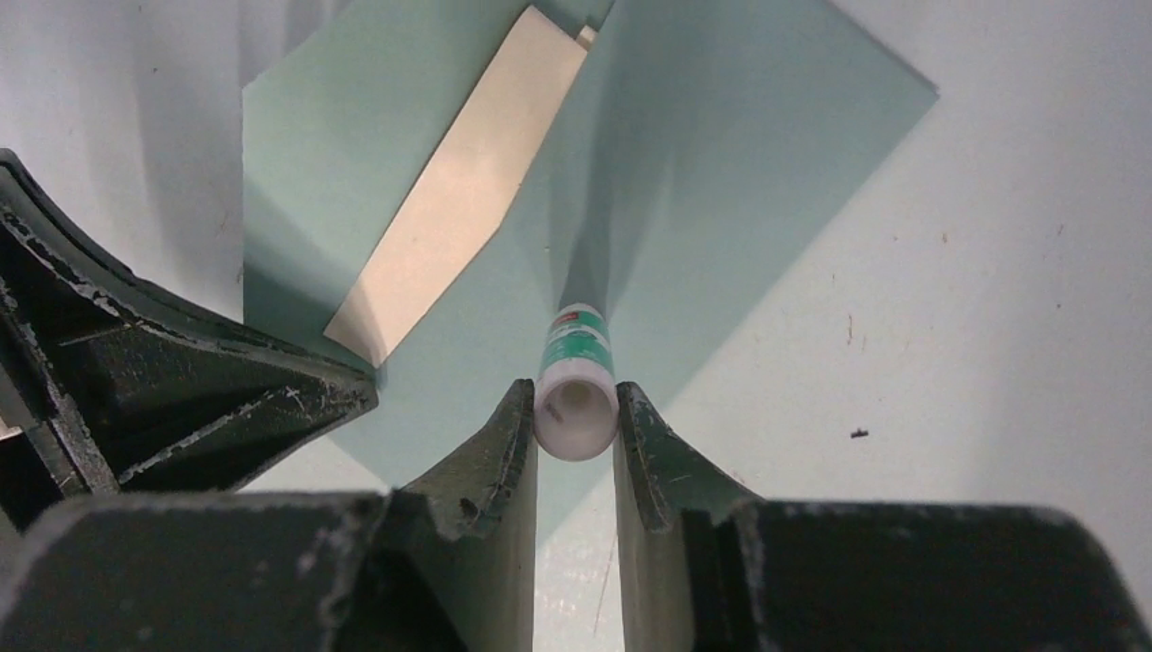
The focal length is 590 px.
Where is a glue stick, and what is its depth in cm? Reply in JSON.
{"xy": [578, 404], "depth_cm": 12.6}
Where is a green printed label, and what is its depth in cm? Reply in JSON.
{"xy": [578, 336], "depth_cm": 14.9}
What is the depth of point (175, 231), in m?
0.213
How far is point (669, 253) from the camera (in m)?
0.183
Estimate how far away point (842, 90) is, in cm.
16.3
